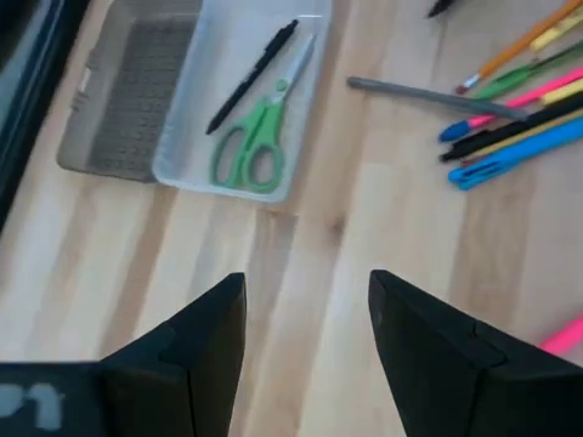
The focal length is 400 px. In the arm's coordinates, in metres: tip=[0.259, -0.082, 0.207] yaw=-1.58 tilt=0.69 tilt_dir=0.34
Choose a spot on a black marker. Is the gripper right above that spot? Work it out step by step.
Black marker: pixel (253, 74)
Where the gripper would land: (364, 324)
Error right in the picture ≈ -0.091 m
Error up in the picture ≈ 0.240 m
Picture right, in the arm's axes = (cos(yaw), sin(yaw)) = (cos(-1.58), sin(-1.58)) = (-0.009, -1.000)
Picture up, in the arm's axes = (-sin(yaw), cos(yaw)) = (1.000, -0.009)
Move = error right * picture right + error up * picture up = -0.091 * (-0.009, -1.000) + 0.240 * (1.000, -0.009) = (0.241, 0.089) m
New position = tip + move = (0.259, -0.082) + (0.241, 0.089) = (0.500, 0.007) m
Length of the move = sqrt(0.241^2 + 0.089^2) = 0.257 m
Lined up (within 0.02 m)? 0.257 >= 0.02, so no
